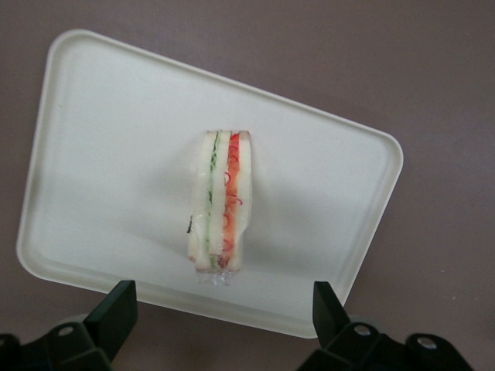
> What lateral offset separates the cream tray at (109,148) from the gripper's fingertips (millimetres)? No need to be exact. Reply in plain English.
Taken left-right from the claw, the cream tray is located 135 mm left.
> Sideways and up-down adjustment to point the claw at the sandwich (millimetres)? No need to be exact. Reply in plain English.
Before approaching the sandwich, the arm must first move 11 mm left and 22 mm up.
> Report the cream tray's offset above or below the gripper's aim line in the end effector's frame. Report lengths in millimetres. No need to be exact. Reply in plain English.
In the eye-in-hand camera, the up/down gap between the gripper's aim and the cream tray is 70 mm up.
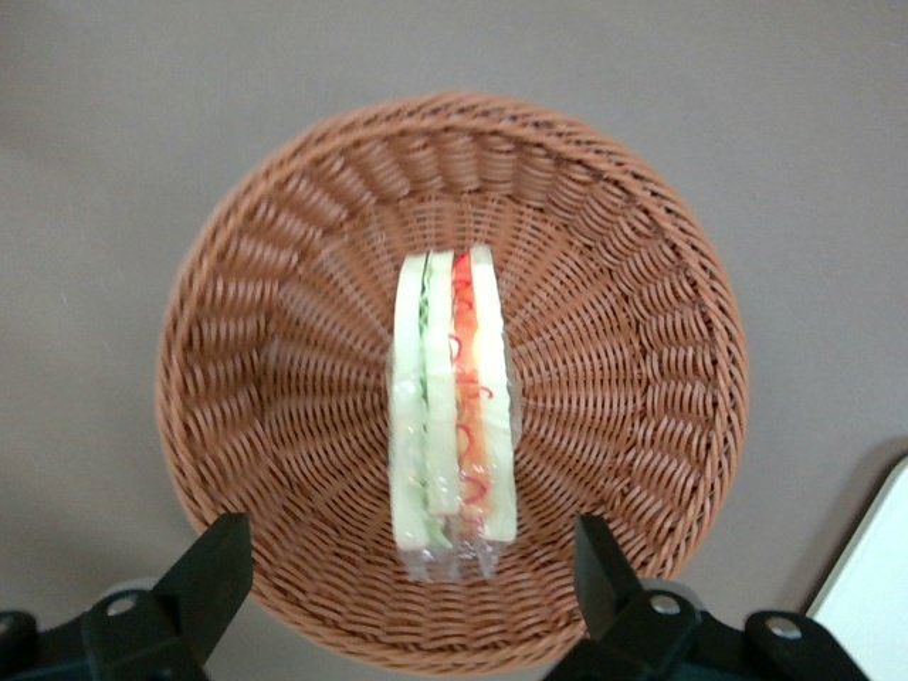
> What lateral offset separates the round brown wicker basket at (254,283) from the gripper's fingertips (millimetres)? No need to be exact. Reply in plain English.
Taken left-right from the claw, the round brown wicker basket at (254,283) is located 94 mm left.
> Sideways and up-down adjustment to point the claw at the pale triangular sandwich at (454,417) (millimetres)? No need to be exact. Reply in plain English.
Before approaching the pale triangular sandwich at (454,417), the arm must first move 11 mm right and 14 mm up.
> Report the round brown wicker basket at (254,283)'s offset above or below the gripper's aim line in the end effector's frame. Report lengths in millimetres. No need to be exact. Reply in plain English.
In the eye-in-hand camera, the up/down gap between the gripper's aim and the round brown wicker basket at (254,283) is 65 mm up.
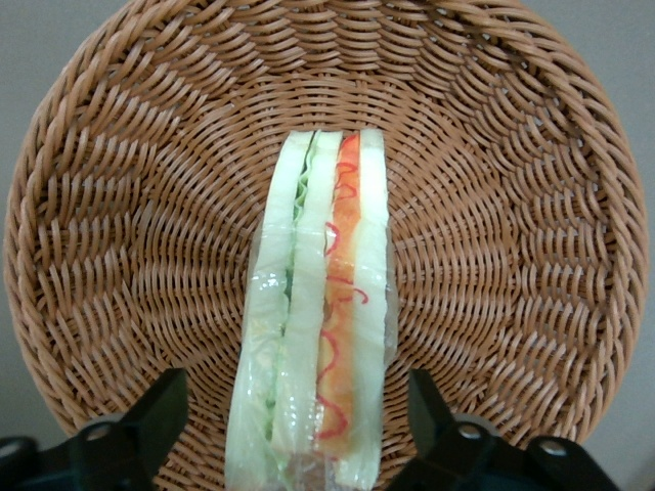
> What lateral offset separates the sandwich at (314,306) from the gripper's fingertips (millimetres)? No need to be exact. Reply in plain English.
Taken left-right from the claw, the sandwich at (314,306) is located 7 mm right.
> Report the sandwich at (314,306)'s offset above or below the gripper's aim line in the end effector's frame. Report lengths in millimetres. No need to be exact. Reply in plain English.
In the eye-in-hand camera, the up/down gap between the gripper's aim and the sandwich at (314,306) is 38 mm up.
